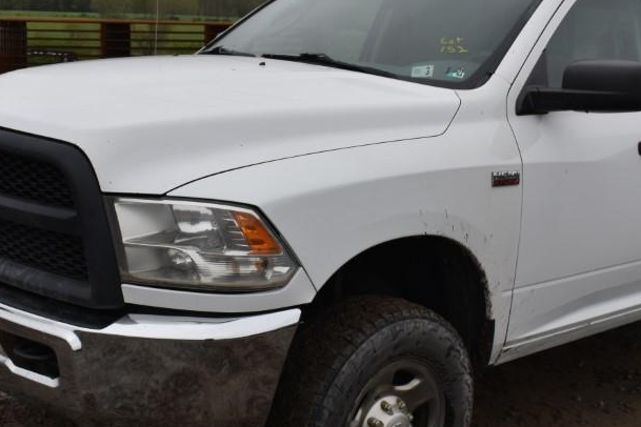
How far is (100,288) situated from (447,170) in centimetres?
114

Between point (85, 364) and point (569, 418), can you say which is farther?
point (569, 418)

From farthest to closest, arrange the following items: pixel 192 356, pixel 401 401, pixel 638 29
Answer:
pixel 638 29 → pixel 401 401 → pixel 192 356

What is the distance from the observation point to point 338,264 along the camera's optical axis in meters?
2.85

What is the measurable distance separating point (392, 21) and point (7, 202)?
1779 millimetres

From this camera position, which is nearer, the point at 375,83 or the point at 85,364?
the point at 85,364

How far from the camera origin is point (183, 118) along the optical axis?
9.18 ft

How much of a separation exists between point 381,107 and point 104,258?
3.32ft

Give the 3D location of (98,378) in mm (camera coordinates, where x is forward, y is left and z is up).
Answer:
(2636, 566, -421)

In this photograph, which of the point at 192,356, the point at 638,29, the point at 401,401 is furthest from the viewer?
the point at 638,29

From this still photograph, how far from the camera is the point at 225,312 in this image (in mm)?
2686

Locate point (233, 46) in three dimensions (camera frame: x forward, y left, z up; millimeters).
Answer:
(4416, 379, 727)

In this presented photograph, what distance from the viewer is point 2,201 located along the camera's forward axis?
2893 millimetres

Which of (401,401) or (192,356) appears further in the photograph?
(401,401)

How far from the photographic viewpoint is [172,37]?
28293mm

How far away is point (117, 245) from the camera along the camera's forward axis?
265cm

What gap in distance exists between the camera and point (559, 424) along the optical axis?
14.1ft

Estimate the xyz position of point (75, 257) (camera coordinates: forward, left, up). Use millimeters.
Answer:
(2780, 660, -117)

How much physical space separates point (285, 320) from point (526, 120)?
1.28 metres

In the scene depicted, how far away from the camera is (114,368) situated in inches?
104

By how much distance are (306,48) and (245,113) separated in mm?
1257

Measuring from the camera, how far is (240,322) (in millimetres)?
2674

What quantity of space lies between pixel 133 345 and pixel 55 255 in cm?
40
